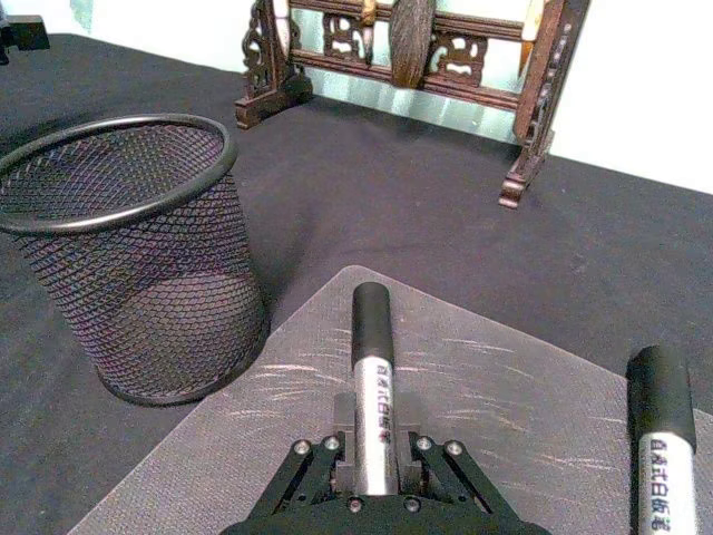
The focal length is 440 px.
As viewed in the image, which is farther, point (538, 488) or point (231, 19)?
point (231, 19)

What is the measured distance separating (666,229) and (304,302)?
9.63 inches

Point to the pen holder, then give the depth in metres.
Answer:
[124, 262], 0.140 metres

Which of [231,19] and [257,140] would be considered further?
[231,19]

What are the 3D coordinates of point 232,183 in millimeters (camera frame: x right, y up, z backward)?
(-47, 32, -168)

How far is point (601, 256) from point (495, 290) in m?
0.078

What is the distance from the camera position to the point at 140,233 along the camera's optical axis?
13.7 centimetres

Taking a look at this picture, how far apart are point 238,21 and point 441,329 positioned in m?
0.446

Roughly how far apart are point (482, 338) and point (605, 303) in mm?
76

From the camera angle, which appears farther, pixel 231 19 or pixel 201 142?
pixel 231 19

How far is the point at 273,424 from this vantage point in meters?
0.181

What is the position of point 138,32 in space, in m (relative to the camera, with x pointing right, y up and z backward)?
(-0.299, 0.327, -0.604)

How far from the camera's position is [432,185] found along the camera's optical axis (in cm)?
33.1

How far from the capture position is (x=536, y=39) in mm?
279

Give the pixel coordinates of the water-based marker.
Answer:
[372,378]

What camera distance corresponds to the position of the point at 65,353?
0.680 feet

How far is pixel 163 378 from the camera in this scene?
178 millimetres

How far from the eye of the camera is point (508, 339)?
0.215 metres

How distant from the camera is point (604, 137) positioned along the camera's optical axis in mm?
345
